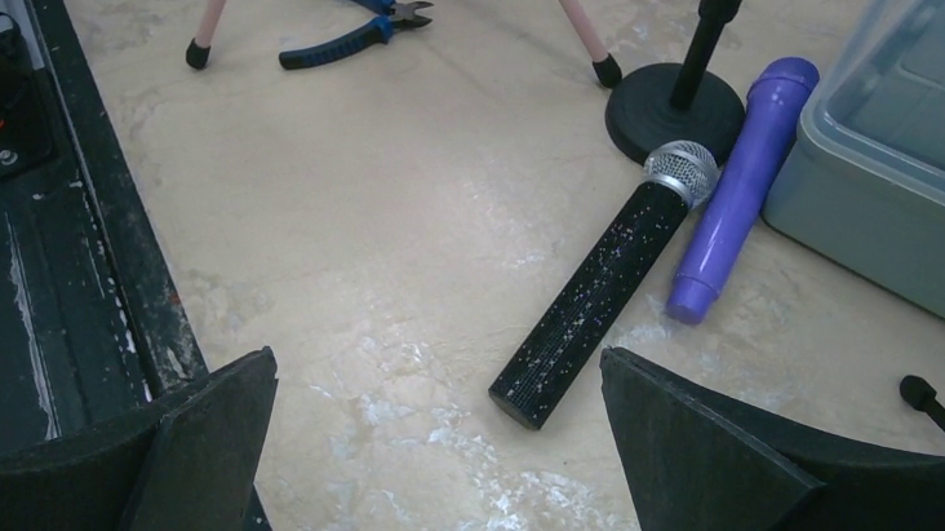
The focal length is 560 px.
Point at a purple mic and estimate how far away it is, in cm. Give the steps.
Position in the image: (735, 187)
Opposite edges: (718, 180), (764, 199)
Span in pixels = √((764 - 718)² + (199 - 180)²) = 50 px
True span ≈ 3.2 cm
Depth = focal length × true span / span in pixels = 560 × 3.2 / 50 = 35.8 cm
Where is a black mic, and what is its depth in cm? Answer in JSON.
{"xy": [604, 291], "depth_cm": 35.6}
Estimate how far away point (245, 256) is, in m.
0.432
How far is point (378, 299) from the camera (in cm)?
40.5
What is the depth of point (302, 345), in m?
0.392
